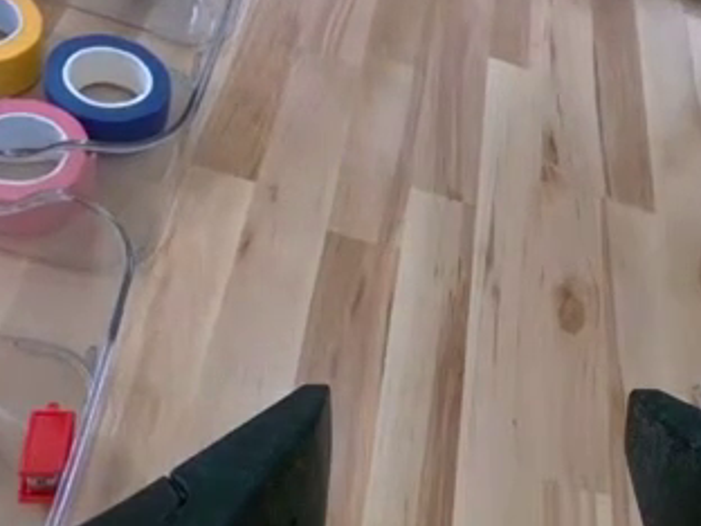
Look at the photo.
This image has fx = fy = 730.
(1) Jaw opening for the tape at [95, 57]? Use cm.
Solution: 6.3 cm.
